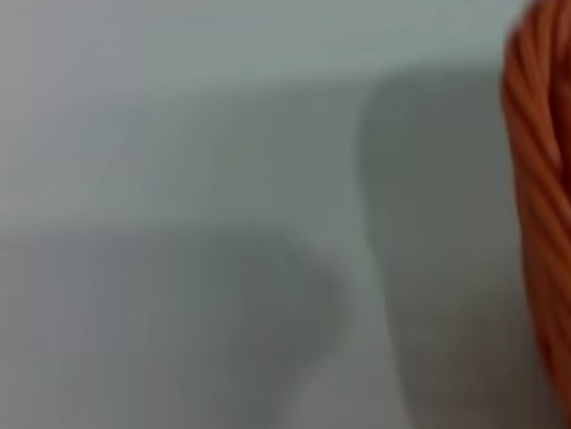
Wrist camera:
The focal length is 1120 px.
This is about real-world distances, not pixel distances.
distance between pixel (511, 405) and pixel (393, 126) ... 8.9 cm
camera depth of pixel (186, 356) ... 29.5 cm
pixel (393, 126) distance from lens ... 33.2 cm
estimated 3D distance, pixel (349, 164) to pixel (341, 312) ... 4.6 cm
